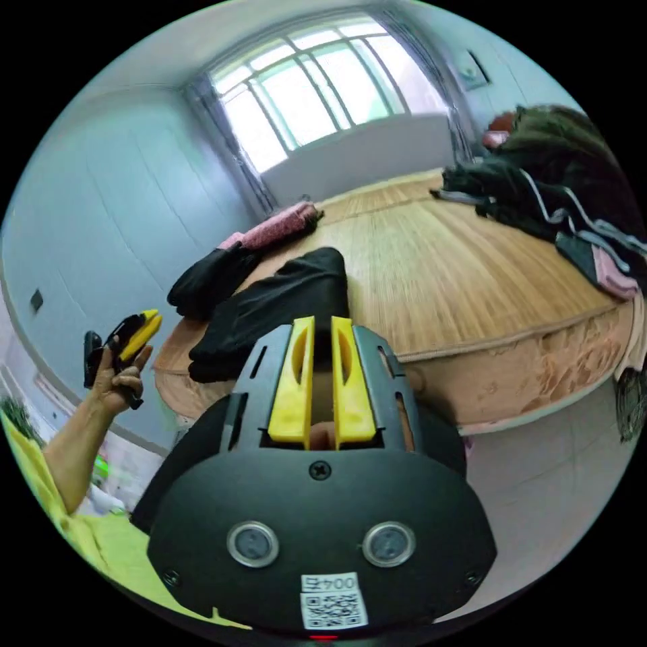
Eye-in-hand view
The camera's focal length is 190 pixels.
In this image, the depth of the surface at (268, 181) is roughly 191cm.
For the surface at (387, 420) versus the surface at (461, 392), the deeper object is the surface at (461, 392).
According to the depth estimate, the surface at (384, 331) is 26cm from the camera.
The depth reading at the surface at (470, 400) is 19cm.
